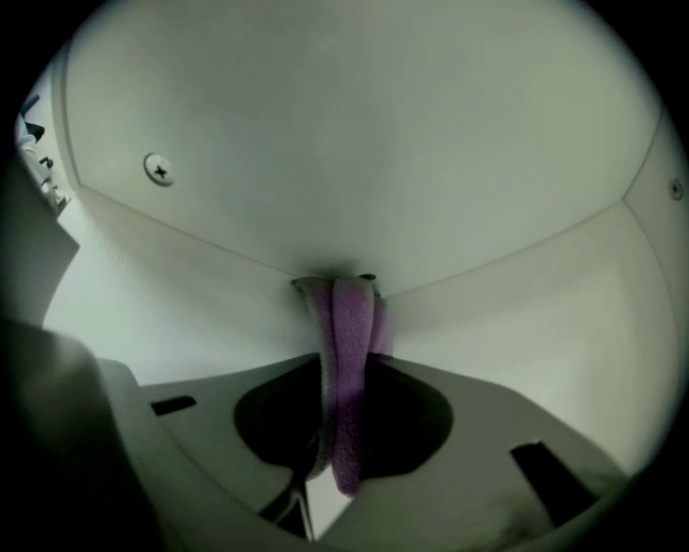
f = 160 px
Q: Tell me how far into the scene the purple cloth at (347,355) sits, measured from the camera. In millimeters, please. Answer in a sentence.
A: As far as I can tell, the purple cloth at (347,355) is 86 mm from the camera.
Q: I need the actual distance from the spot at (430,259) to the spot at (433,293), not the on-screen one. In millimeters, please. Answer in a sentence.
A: From the spot at (430,259) to the spot at (433,293) it is 48 mm.
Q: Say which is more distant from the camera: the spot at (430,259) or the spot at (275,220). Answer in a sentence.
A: From the camera's viewpoint, the farther of the spot at (430,259) and the spot at (275,220) is the spot at (430,259).
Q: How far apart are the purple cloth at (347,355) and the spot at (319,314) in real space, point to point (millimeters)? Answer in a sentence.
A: The distance of the purple cloth at (347,355) from the spot at (319,314) is about 29 mm.
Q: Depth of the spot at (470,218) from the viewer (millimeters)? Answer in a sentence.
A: Measured from the camera, the spot at (470,218) is 74 mm away.
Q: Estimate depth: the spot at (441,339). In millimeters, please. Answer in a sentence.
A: As far as I can tell, the spot at (441,339) is 125 mm from the camera.
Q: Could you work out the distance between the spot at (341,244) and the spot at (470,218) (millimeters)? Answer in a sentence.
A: From the spot at (341,244) to the spot at (470,218) it is 75 mm.
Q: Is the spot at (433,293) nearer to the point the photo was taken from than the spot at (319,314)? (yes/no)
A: No
